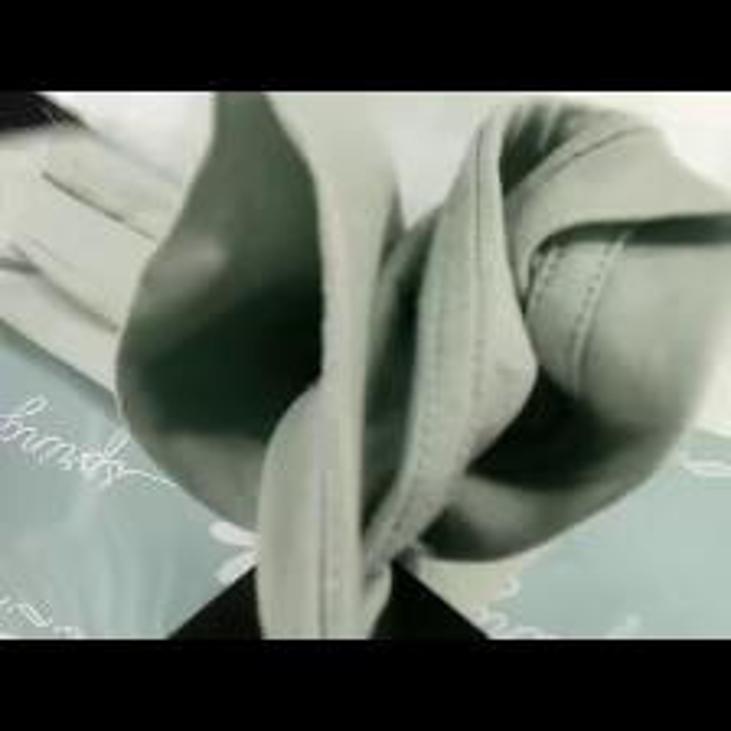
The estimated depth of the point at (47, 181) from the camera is 49.9 cm.
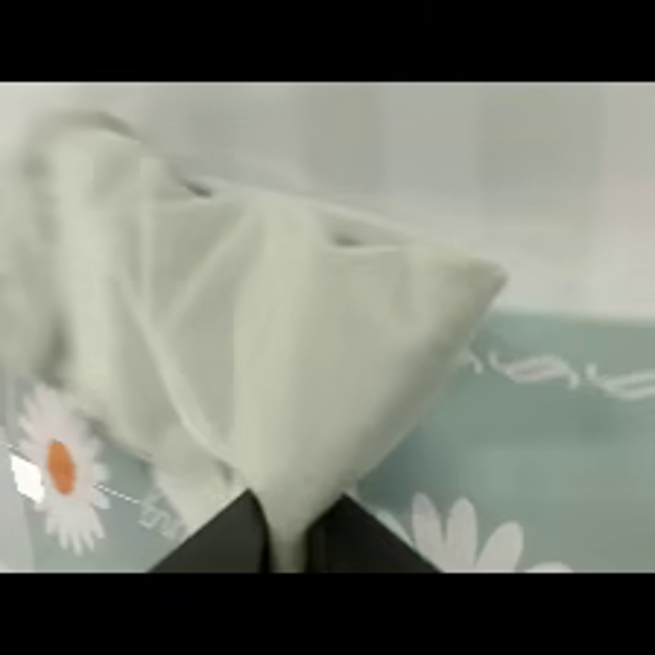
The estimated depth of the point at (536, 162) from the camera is 21.1 cm.
